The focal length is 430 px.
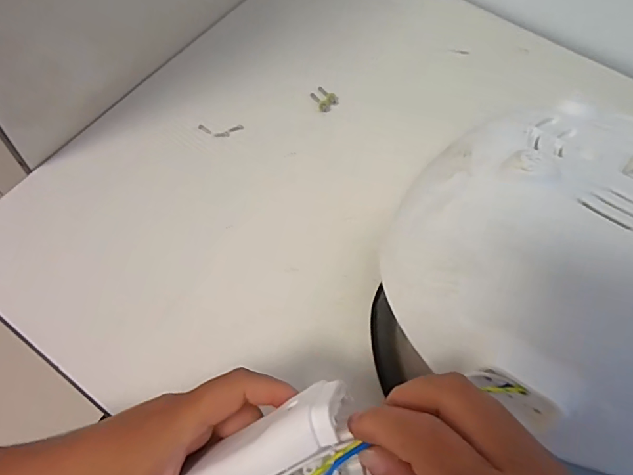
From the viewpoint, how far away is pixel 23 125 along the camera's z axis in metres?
0.322

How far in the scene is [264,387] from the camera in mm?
225

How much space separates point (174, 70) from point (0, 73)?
18.7cm

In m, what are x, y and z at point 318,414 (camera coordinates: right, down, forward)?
(0.000, 0.072, 0.180)

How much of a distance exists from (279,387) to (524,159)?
0.175 metres

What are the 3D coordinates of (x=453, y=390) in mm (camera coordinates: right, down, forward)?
(53, 61, 183)

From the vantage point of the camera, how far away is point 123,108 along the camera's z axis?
1.337 ft

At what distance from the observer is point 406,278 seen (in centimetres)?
28.9

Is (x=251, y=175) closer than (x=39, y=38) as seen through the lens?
No

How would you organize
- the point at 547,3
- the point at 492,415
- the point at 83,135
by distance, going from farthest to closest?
the point at 547,3
the point at 83,135
the point at 492,415

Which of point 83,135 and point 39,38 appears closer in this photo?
point 39,38

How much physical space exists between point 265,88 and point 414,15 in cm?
24.0

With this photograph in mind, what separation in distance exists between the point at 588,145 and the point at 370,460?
228 mm

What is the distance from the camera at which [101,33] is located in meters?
0.346

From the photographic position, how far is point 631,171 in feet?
0.877

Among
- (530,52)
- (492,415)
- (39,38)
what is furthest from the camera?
(530,52)

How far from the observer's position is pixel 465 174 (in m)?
0.266

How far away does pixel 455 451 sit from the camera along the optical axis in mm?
163

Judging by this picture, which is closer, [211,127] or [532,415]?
[532,415]

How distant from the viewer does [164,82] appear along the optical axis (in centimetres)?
43.0

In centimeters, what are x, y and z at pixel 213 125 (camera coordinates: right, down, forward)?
(-10.2, -11.0, 40.7)

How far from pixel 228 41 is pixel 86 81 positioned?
0.566 ft

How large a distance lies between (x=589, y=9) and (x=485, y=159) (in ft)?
3.340
